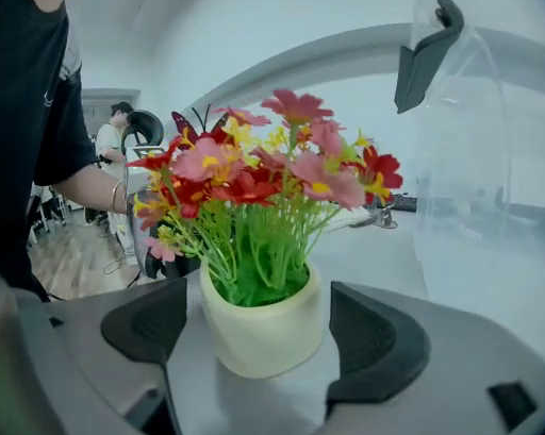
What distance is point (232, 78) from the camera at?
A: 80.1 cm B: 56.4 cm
A
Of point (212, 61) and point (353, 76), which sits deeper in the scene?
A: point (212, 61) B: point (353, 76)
A
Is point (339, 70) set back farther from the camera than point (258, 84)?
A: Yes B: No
B
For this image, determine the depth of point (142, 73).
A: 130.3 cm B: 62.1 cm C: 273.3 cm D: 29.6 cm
A
